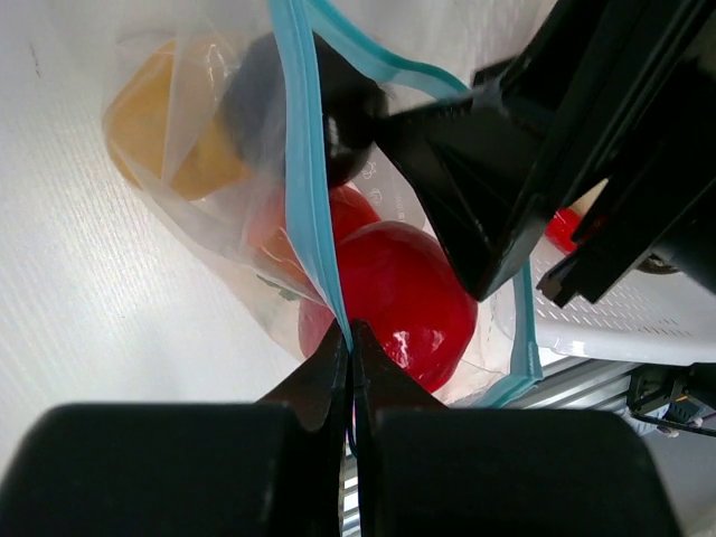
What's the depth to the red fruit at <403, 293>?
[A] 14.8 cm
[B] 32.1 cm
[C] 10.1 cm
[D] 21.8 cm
[A] 14.8 cm
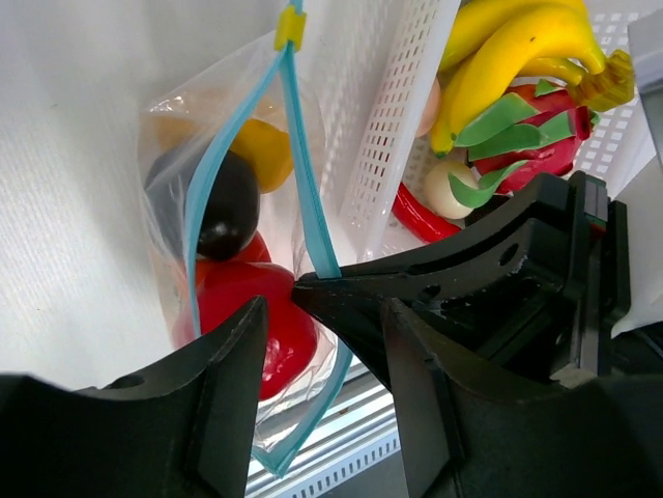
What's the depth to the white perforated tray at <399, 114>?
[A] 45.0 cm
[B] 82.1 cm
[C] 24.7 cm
[C] 24.7 cm
